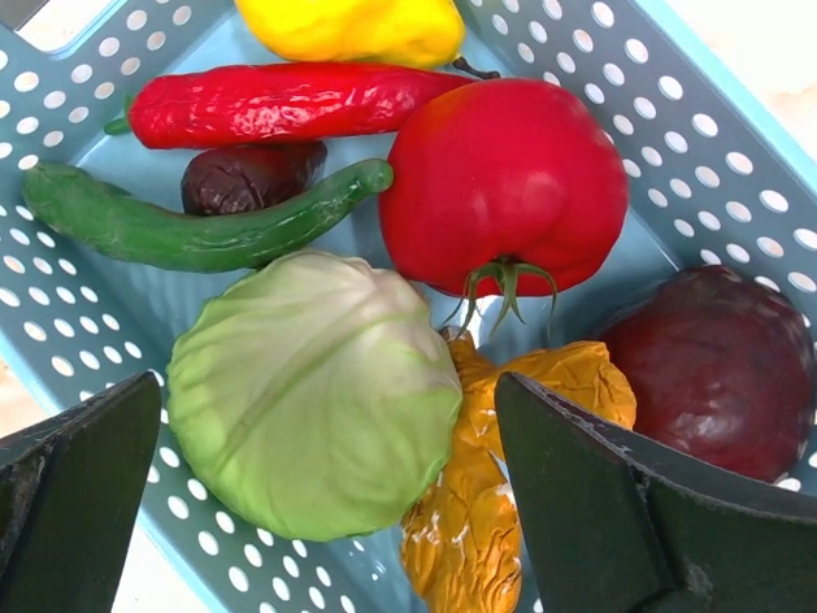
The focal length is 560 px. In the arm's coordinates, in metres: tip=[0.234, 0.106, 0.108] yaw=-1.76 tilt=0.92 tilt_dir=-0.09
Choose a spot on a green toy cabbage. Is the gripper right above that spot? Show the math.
Green toy cabbage: pixel (312, 382)
Where the gripper would land: (332, 379)
Gap right in the picture: about -0.006 m
Gap up in the picture: about -0.001 m
Picture right, in the arm's axes = (cos(yaw), sin(yaw)) = (cos(-1.76), sin(-1.76)) = (-0.188, -0.982)
Picture up, in the arm's axes = (-sin(yaw), cos(yaw)) = (0.982, -0.188)
Move = gap right * picture right + gap up * picture up = -0.006 * (-0.188, -0.982) + (-0.001) * (0.982, -0.188) = (0.000, 0.006) m
Goal = tip + move = (0.234, 0.106) + (0.000, 0.006) = (0.234, 0.112) m
Distance to move = sqrt(0.000^2 + 0.006^2) = 0.006 m
Lined up (within 0.02 m)? 0.006 < 0.02, so yes
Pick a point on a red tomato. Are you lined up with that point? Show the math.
Red tomato: pixel (508, 194)
Where the gripper would land: (332, 379)
Gap right in the picture: about 0.050 m
Gap up in the picture: about 0.052 m
Picture right, in the arm's axes = (cos(yaw), sin(yaw)) = (cos(-1.76), sin(-1.76)) = (-0.188, -0.982)
Picture up, in the arm's axes = (-sin(yaw), cos(yaw)) = (0.982, -0.188)
Move = gap right * picture right + gap up * picture up = 0.050 * (-0.188, -0.982) + 0.052 * (0.982, -0.188) = (0.042, -0.059) m
Goal = tip + move = (0.234, 0.106) + (0.042, -0.059) = (0.276, 0.047) m
Distance to move = sqrt(0.042^2 + (-0.059)^2) = 0.072 m
Lined up (within 0.02 m)? 0.072 >= 0.02, so no
